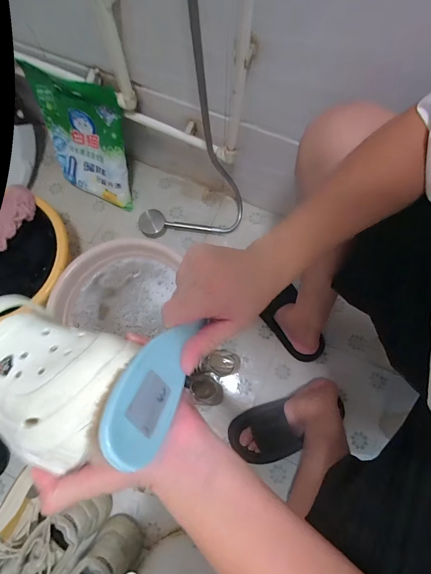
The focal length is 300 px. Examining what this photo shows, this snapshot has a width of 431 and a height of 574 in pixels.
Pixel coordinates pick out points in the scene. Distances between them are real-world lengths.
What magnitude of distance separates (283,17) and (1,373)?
559 mm

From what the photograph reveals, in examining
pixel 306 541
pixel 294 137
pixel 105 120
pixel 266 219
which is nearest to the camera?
pixel 306 541

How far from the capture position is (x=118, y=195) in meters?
0.844

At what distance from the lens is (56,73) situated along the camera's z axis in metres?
0.641

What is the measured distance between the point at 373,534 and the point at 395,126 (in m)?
0.426

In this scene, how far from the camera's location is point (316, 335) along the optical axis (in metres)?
0.733

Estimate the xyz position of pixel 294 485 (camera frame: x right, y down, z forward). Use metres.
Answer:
(0.116, 0.291, 0.435)

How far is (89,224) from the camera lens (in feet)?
2.873

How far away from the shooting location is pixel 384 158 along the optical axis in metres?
0.285

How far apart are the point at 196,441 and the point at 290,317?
53.6 cm

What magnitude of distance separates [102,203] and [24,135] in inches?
10.15

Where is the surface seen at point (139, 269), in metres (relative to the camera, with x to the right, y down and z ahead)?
(-0.193, -0.044, 0.751)

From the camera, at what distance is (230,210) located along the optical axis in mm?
870

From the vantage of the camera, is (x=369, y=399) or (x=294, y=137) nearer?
(x=294, y=137)

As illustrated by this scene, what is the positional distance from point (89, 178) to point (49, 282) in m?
0.327

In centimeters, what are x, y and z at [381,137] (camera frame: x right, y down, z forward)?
(17.0, -15.3, 30.4)

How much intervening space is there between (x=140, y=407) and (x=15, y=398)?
0.122m

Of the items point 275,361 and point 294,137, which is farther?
point 275,361

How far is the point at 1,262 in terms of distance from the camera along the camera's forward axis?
727 mm

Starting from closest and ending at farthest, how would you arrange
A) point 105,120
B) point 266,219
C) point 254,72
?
point 254,72, point 105,120, point 266,219

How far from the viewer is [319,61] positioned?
1.439 feet

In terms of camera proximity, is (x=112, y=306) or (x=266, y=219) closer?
(x=112, y=306)

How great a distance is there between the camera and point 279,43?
45.4cm
